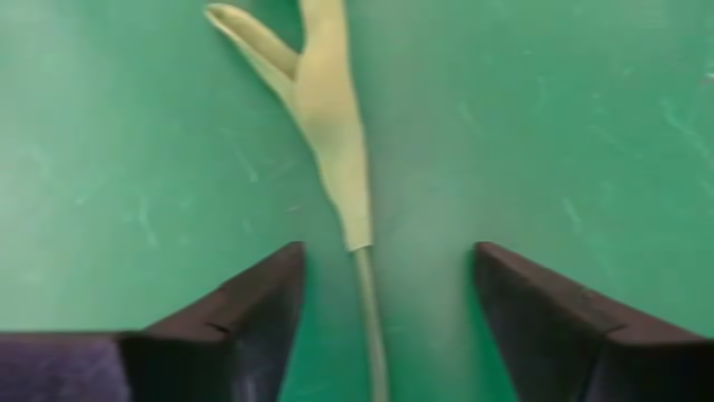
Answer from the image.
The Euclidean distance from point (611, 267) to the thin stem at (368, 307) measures 8 cm.
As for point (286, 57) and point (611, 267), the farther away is point (286, 57).
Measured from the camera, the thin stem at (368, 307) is 11 cm away.
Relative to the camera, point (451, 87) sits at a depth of 13 cm.
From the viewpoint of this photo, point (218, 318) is 6 cm away.
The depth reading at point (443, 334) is 11 cm.
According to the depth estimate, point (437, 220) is 12 cm from the camera.
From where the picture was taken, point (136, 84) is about 14 cm away.
